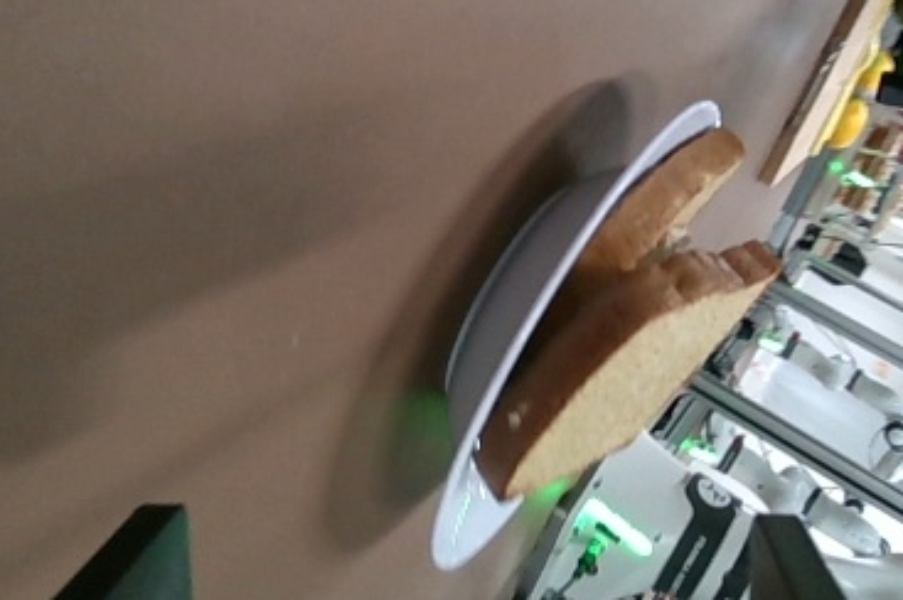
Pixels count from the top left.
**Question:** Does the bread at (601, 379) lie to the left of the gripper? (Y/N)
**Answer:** N

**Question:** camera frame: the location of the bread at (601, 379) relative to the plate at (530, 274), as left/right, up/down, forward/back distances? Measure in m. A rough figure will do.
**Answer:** right by 0.02; down by 0.04; forward by 0.00

